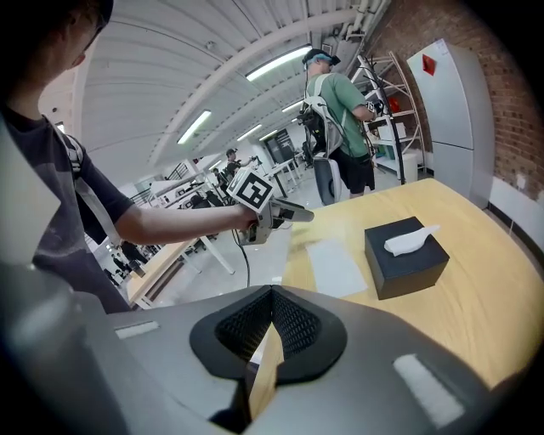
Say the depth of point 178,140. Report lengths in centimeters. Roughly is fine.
About 244 centimeters from the camera.

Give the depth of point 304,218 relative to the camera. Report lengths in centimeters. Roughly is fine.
Point 304,218 sits about 31 centimeters away.

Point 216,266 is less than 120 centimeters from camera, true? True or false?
False

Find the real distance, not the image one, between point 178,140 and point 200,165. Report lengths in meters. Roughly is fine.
3.23 meters or so.

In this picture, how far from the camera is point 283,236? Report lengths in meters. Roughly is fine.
I'd estimate 1.92 meters.

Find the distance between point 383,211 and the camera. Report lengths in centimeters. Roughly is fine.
Point 383,211 sits about 32 centimeters away.

